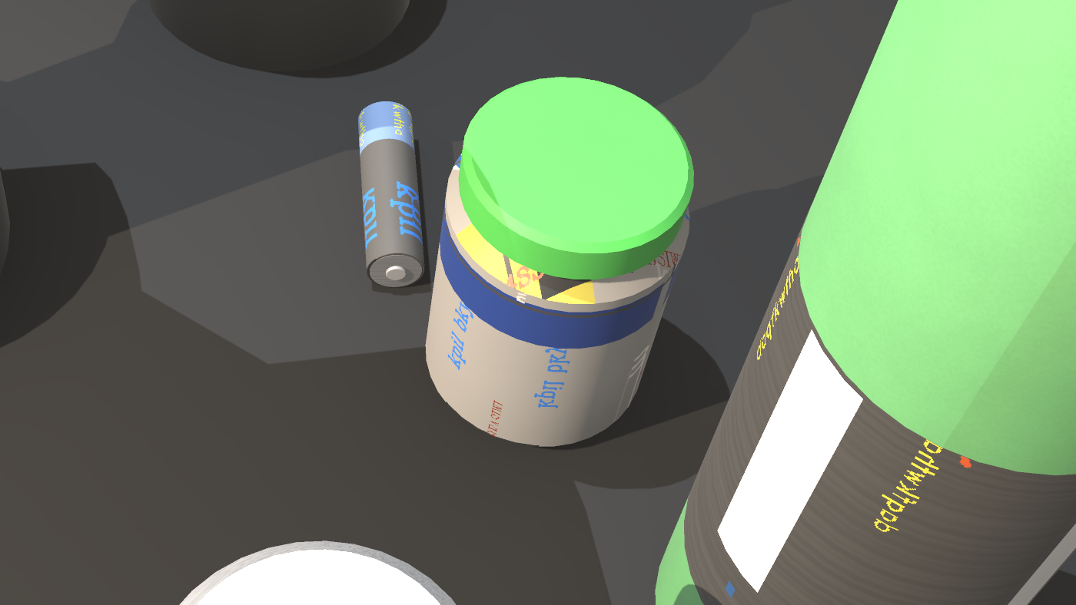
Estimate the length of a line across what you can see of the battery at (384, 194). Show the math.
True size: about 1.8 cm
Edge pixels: (362, 196), (417, 192)
Apparent size = sqrt((417 - 362)^2 + (196 - 192)^2) = 55 px
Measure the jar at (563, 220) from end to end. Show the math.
True size: about 11.0 cm
Edge pixels: (492, 435), (609, 84)
Apparent size = sqrt((609 - 492)^2 + (435 - 84)^2) = 370 px
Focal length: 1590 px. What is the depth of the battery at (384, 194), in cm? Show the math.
Depth = focal length * true size / apparent size = 1590 * 1.8 / 55 = 52.0 cm
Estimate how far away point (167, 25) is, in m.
0.56
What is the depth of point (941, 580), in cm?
34.3
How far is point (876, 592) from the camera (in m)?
0.35
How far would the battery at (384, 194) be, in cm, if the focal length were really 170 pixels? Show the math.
Depth = focal length * true size / apparent size = 170 * 1.8 / 55 = 5.6 cm
